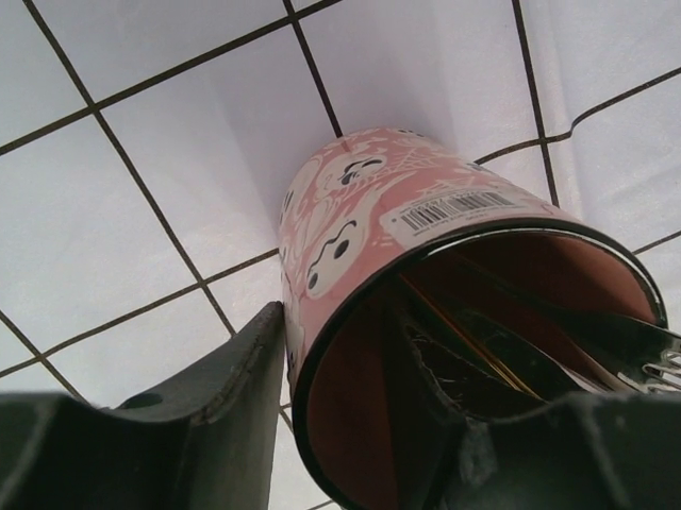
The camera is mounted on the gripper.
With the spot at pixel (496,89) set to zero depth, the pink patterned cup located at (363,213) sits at -3 inches.
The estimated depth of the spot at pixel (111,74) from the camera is 7 inches.
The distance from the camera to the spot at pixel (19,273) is 7 inches.
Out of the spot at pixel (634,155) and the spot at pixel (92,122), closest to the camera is the spot at pixel (92,122).
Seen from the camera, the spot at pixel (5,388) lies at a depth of 8 inches.
